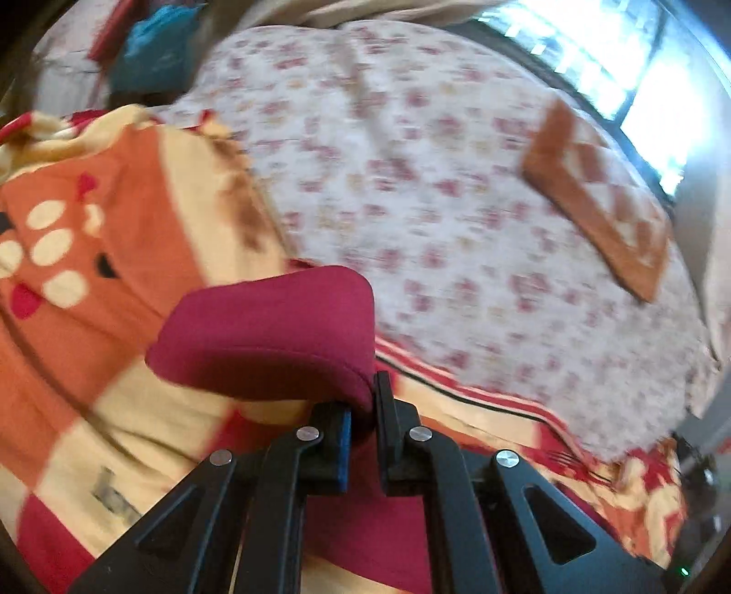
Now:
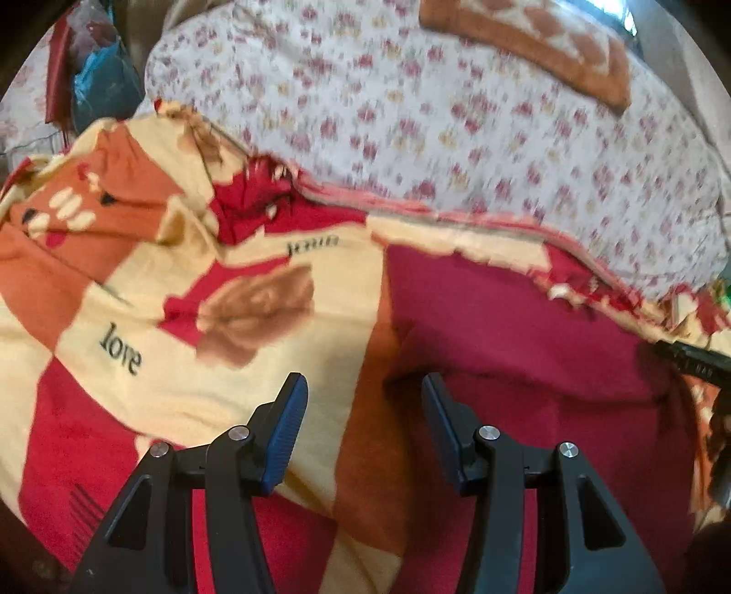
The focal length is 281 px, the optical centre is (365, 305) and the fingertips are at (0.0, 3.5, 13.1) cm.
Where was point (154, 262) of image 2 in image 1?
[159, 391]
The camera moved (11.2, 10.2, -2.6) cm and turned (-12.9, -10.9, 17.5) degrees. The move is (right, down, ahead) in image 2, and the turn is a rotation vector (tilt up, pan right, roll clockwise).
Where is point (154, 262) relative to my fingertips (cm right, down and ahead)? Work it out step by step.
Match in image 1: (159, 391)
Lens distortion: too large to triangulate
Depth: about 21.7 cm
Right of the camera: about -20.7 cm
Down from the camera: about -4.3 cm
From the fingertips = (right, down, depth) - fingertips = (-20.7, -4.3, 21.7) - (0.0, 3.5, 13.1) = (-20.7, -7.8, 8.6) cm
Between the fingers? no
